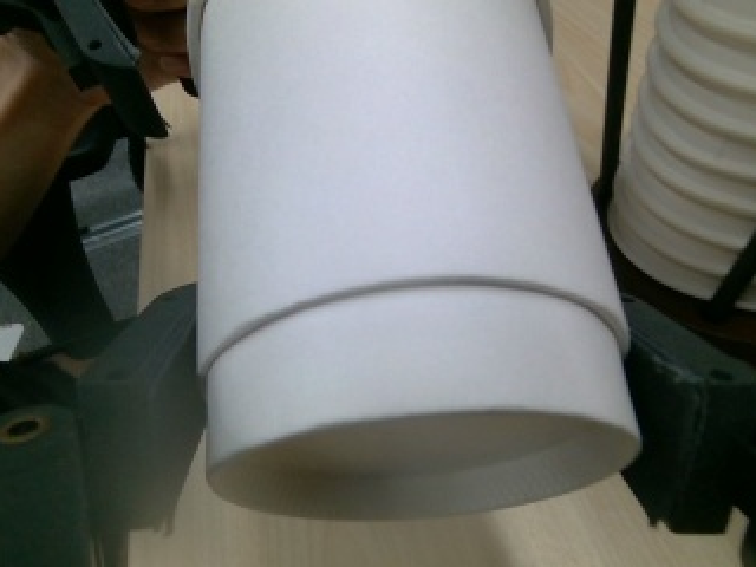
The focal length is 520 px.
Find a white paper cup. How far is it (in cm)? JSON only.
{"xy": [400, 237], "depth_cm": 5.6}
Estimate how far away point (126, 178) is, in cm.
153.3
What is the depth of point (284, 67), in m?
0.069
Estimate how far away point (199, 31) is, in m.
0.092
